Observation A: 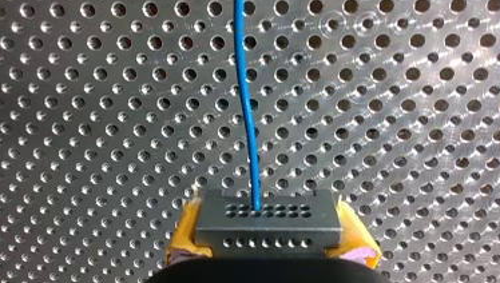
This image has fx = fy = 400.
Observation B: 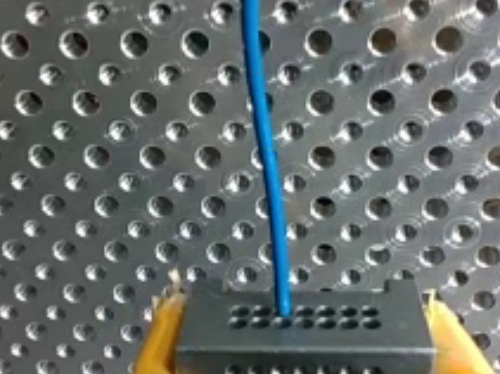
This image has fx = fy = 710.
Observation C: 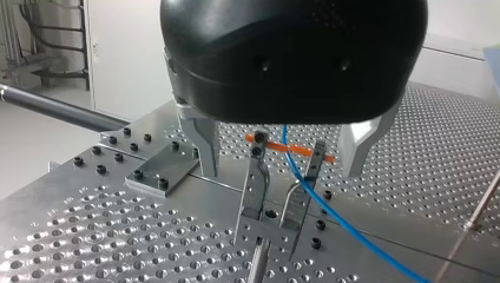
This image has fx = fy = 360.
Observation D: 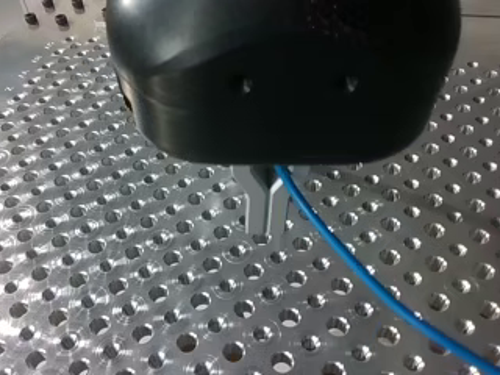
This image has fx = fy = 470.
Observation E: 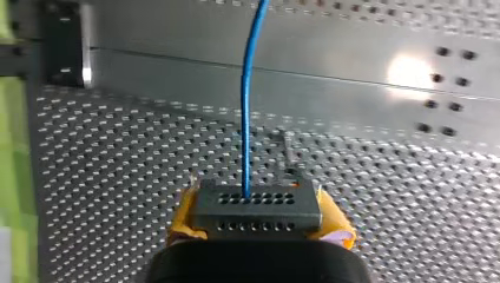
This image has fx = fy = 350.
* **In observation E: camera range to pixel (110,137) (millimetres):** 460
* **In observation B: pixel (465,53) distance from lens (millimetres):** 223
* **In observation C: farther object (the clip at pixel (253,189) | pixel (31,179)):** pixel (31,179)
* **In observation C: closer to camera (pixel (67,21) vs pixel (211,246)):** pixel (211,246)
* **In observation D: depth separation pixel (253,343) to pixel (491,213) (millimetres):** 42
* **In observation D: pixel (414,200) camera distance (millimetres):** 247
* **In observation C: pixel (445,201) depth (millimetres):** 457
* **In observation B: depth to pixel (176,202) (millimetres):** 263
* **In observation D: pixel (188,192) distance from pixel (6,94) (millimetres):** 171
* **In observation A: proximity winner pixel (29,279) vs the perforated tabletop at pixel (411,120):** perforated tabletop at pixel (411,120)
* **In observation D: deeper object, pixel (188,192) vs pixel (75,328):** pixel (188,192)
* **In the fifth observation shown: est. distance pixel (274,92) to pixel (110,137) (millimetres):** 219
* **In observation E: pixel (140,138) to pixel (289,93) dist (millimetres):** 198
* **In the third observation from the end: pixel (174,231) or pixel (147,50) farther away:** pixel (147,50)
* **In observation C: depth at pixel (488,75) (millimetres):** 1254
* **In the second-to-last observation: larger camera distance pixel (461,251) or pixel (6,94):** pixel (6,94)
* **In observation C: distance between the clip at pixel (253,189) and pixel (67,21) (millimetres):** 2264
